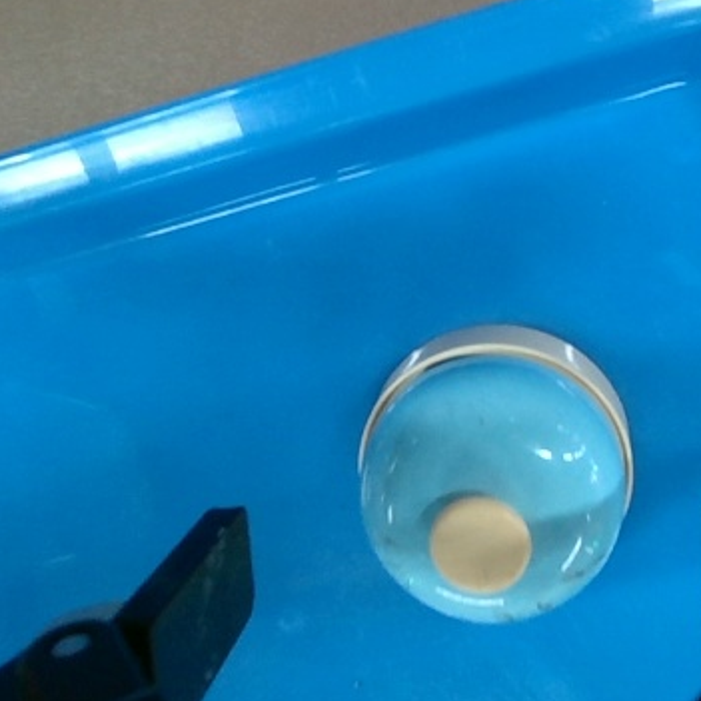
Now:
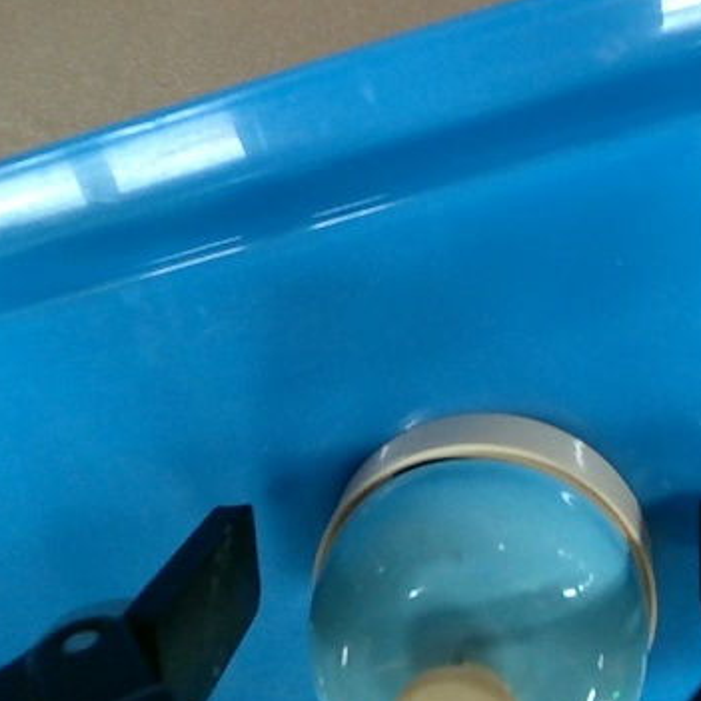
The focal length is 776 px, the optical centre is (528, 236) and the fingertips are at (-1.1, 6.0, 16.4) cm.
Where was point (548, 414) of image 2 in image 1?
[543, 325]
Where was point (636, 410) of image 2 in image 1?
[615, 322]
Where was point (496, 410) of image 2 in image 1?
[501, 322]
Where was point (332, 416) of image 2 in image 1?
[371, 329]
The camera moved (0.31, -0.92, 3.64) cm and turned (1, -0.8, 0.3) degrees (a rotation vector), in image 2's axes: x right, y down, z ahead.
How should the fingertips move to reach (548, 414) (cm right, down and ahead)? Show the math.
In image 1: (543, 325)
Lens distortion: small
With the camera's turn undone = (543, 325) rotated by (-1, 0.8, -0.3) degrees = (554, 339)
Shift in y = 339 − 414 = -75 px
Pixels from centre = 339 − 236 = 103 px
Depth = (focal length × move down − pixels from centre × move ahead) / shift = (776 × (-0.92) − 103 × 3.64) / (-75) = (-713.92 − 374.92) / (-75) = -1088.84 / (-75) = 14.5 cm
Right of the camera = (x − centre x) × depth / focal length = (548 − 528) × 14.5 / 776 = 0.4 cm
Down from the camera = (y − centre y) × depth / focal length = (414 − 236) × 14.5 / 776 = 3.3 cm
Offset = (right, down, depth) − fingertips = (0.4, 3.3, 14.5) − (-1.1, 6.0, 16.4) = (1.5, -2.7, -1.9) cm
Would the fingertips close on that exact spot? no
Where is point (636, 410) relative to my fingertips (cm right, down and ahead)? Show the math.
In image 1: (615, 322)
Lens distortion: small
With the camera's turn undone = (615, 322) rotated by (-1, 0.8, -0.3) degrees = (627, 335)
Shift in y = 335 − 410 = -75 px
Pixels from centre = 335 − 236 = 99 px
Depth = (focal length × move down − pixels from centre × move ahead) / shift = (776 × (-0.92) − 99 × 3.64) / (-75) = (-713.92 − 360.36) / (-75) = -1074.28 / (-75) = 14.3 cm
Right of the camera = (x − centre x) × depth / focal length = (636 − 528) × 14.3 / 776 = 2.0 cm
Down from the camera = (y − centre y) × depth / focal length = (410 − 236) × 14.3 / 776 = 3.2 cm
Offset = (right, down, depth) − fingertips = (2.0, 3.2, 14.3) − (-1.1, 6.0, 16.4) = (3.1, -2.8, -2.1) cm
Would the fingertips close on that exact spot? no
